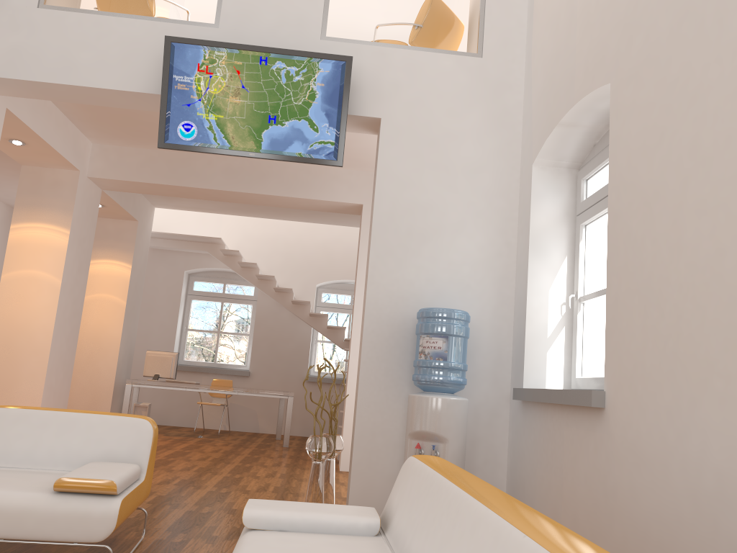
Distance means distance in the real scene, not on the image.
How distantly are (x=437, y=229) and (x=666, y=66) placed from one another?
2274 mm

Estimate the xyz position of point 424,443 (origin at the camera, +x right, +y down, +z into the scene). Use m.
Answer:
(0.37, 1.11, 4.23)

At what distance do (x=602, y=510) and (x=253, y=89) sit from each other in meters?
3.62

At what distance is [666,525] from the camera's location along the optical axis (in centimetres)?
247

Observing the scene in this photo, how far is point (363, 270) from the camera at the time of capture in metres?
7.27

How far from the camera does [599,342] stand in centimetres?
450

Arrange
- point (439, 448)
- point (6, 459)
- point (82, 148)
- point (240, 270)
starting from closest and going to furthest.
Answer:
point (6, 459), point (439, 448), point (82, 148), point (240, 270)

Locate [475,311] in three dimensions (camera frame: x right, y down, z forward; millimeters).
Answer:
(801, 262, 4785)

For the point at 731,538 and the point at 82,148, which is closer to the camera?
the point at 731,538

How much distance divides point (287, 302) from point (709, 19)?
8.50m

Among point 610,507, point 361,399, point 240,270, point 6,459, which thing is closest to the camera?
point 610,507

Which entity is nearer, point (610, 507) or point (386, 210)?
point (610, 507)

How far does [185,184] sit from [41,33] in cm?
255

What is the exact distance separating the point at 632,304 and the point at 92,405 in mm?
7880

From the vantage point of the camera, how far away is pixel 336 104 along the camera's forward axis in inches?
189

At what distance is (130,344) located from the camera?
9.40m

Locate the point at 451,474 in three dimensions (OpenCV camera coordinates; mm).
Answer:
(274, 654, 2107)

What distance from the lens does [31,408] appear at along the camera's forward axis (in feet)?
11.2

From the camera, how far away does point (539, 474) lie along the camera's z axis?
393 centimetres

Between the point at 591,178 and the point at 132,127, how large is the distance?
4692 millimetres

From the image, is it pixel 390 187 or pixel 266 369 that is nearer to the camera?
pixel 390 187

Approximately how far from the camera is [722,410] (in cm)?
218

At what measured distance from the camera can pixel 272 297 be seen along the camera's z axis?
10432mm
